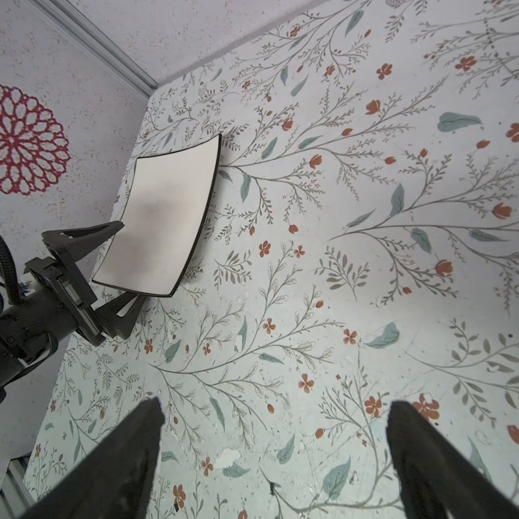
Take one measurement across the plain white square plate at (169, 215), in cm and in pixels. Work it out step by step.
Real size: about 21.5 cm
Edge pixels: (133, 292), (185, 149)
Apparent size = sqrt((185 - 133)^2 + (292 - 149)^2) = 152 px
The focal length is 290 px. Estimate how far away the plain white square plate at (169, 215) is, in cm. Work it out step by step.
Distance from the camera = focal length * real size / apparent size = 290 * 21.5 / 152 = 41.0 cm
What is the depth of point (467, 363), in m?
0.193
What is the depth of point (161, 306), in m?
0.395
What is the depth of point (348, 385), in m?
0.231
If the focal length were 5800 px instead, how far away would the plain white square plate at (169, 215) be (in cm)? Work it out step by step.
Distance from the camera = focal length * real size / apparent size = 5800 * 21.5 / 152 = 820.4 cm
